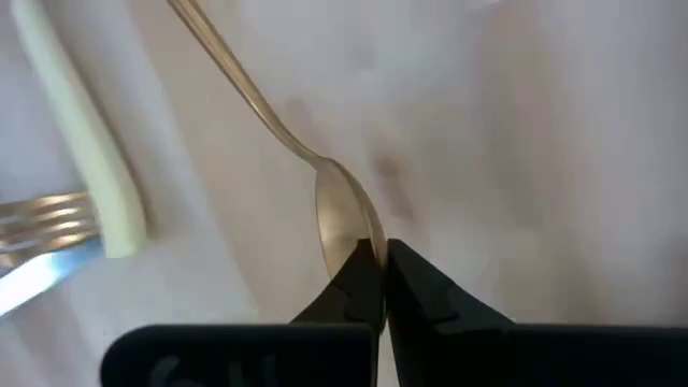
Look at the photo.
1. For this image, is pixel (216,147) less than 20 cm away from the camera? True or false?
true
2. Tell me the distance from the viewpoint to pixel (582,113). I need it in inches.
5.4 in
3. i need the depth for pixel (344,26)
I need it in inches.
5.4 in
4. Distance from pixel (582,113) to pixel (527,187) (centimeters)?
3.5 cm
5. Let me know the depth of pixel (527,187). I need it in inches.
5.7 in
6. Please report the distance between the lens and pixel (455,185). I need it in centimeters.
14.6 cm
